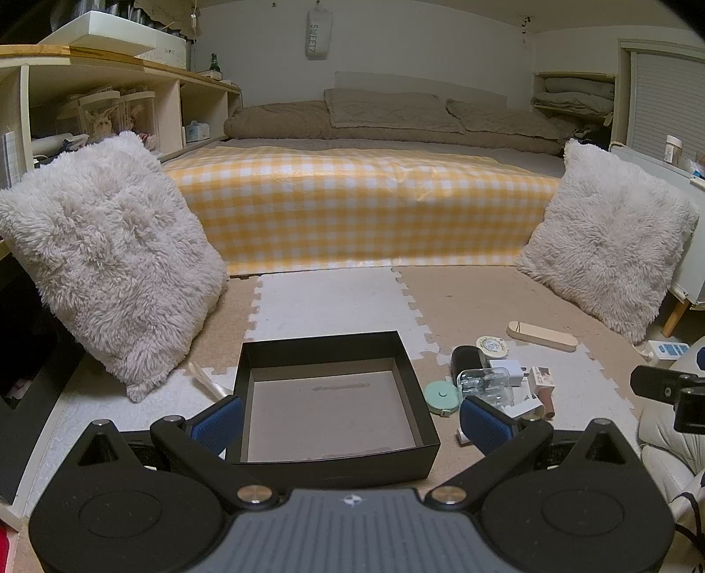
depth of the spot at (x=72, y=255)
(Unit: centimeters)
28.3 cm.
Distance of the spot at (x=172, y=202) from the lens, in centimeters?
46.6 cm.
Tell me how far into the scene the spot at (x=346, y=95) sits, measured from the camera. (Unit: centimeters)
151.3 cm.
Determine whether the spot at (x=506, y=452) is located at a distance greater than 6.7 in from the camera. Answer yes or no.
No.
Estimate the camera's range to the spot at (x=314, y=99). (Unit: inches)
63.7 in.
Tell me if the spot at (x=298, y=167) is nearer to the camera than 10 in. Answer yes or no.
No.
